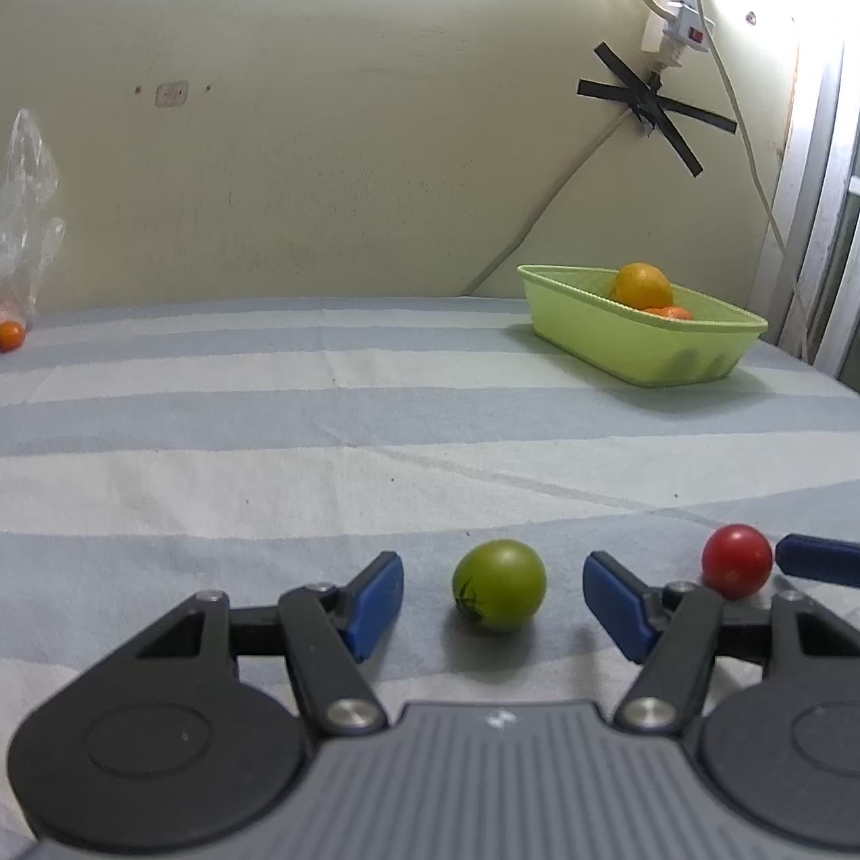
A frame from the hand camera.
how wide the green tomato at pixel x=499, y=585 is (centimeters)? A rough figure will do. Probably around 3 centimeters.
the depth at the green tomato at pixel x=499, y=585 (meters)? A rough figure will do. 0.14 meters from the camera.
